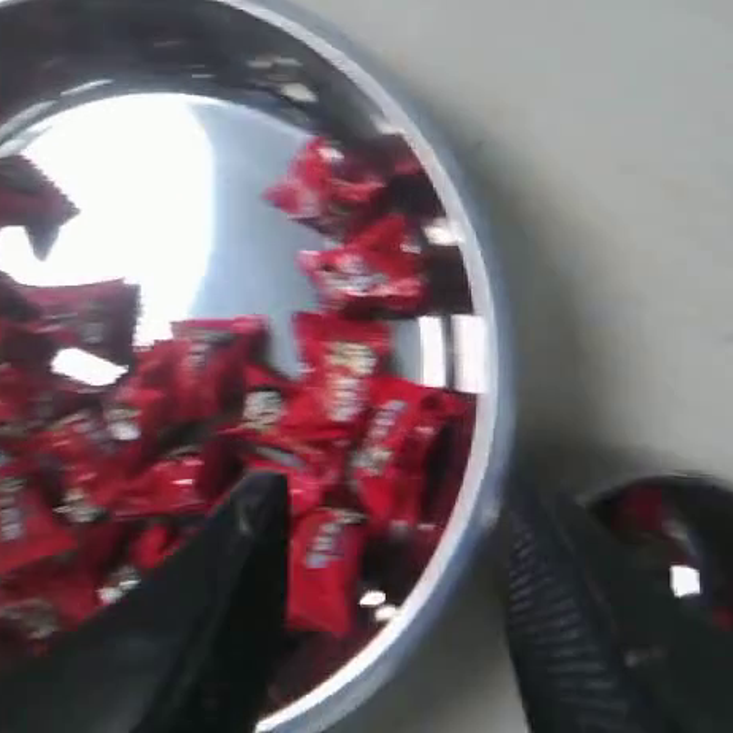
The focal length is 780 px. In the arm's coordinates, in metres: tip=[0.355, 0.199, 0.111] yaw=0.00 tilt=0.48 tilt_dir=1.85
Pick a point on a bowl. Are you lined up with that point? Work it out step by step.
Bowl: at (162, 94)
Where the gripper would land: (446, 468)
Gap right in the picture ≈ -0.101 m
Gap up in the picture ≈ 0.122 m
Picture right, in the arm's axes = (cos(yaw), sin(yaw)) = (cos(0.00), sin(0.00)) = (1.000, 0.000)
Picture up, in the arm's axes = (-sin(yaw), cos(yaw)) = (0.000, 1.000)
Move = gap right × picture right + gap up × picture up = -0.101 × (1.000, 0.000) + 0.122 × (0.000, 1.000) = (-0.101, 0.122) m
Goal = tip + move = (0.355, 0.199) + (-0.101, 0.122) = (0.254, 0.321) m
Length of the move = √((-0.101)² + 0.122²) = 0.158 m
Lined up (within 0.02 m)? 0.158 ≥ 0.02, so no
